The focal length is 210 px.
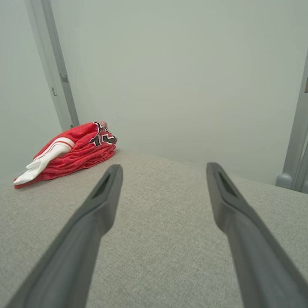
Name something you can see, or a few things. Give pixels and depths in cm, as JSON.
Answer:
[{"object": "garment", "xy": [72, 149], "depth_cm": 43.1}]

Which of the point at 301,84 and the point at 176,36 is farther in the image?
the point at 176,36

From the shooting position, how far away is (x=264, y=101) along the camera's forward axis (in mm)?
555

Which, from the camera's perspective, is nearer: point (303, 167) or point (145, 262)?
point (145, 262)

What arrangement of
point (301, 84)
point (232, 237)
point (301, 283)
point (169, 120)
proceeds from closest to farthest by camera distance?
point (301, 283), point (232, 237), point (301, 84), point (169, 120)

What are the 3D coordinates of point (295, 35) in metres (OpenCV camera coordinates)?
(0.323, -0.271, 0.463)

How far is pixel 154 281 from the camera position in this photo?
21.0cm

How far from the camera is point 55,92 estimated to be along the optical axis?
0.971m

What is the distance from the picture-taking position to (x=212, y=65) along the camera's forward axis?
599mm

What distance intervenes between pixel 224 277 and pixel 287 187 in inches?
19.73

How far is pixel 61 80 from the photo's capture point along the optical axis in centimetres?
98.4

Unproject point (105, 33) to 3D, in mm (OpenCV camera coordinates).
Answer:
(-181, -452, 786)

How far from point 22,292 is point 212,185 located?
0.254 ft

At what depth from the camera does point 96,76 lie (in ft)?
2.968

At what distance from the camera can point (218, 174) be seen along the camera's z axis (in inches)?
3.86

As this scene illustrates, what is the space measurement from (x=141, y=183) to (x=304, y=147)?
0.457 metres

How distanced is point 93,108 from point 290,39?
804 millimetres

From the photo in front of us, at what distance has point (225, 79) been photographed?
23.43 inches
